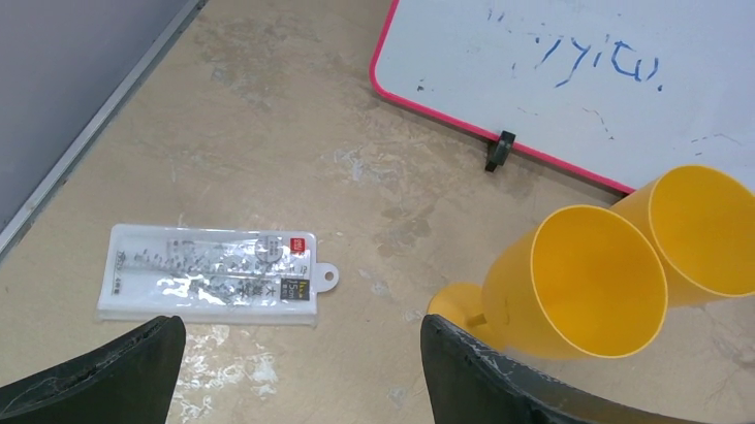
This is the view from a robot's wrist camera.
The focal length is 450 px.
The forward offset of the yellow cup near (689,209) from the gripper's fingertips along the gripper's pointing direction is 137 millimeters.
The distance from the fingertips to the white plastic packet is 239 millimeters.
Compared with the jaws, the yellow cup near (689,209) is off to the right.
